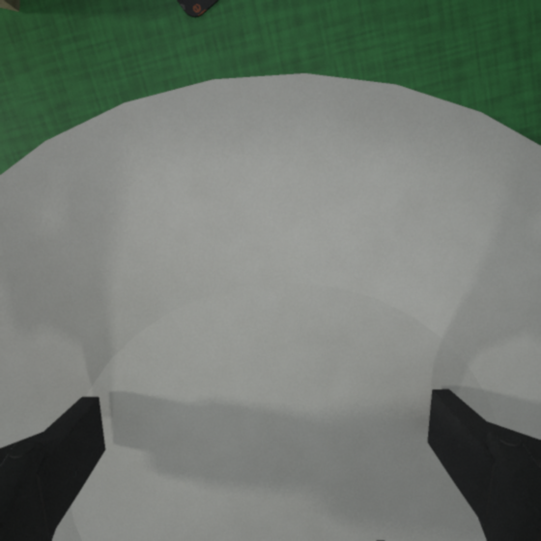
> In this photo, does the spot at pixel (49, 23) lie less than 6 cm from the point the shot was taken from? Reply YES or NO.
NO.
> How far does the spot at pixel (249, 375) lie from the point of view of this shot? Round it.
Around 11 cm.
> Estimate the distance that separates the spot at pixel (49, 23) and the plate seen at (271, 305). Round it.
Around 10 cm.
